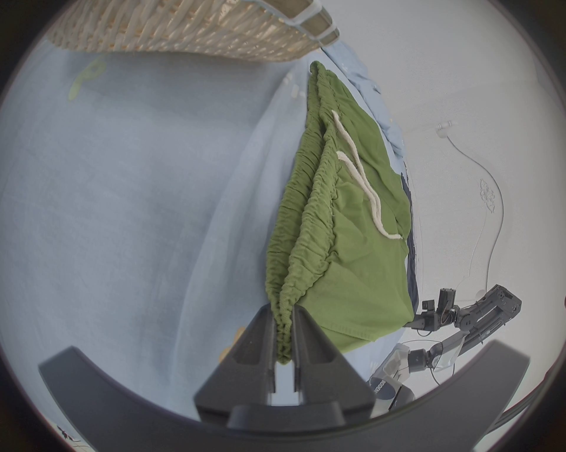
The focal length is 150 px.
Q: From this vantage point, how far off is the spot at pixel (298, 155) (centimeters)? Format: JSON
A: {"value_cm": 12.2}
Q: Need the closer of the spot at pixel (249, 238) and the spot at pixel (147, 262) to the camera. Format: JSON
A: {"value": "spot at pixel (147, 262)"}
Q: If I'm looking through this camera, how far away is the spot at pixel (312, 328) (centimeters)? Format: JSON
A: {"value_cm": 6.5}
